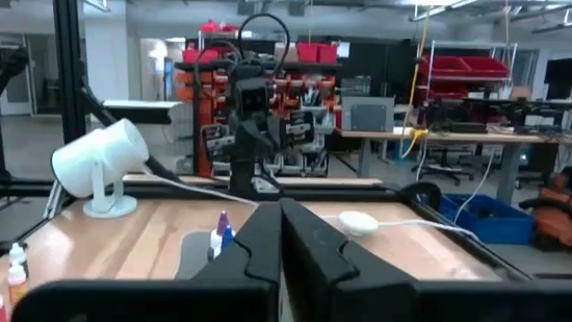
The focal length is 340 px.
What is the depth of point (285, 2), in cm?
444.4
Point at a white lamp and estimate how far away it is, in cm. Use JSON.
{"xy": [93, 162], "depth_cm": 61.1}
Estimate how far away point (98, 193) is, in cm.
62.5
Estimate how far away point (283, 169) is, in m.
2.198
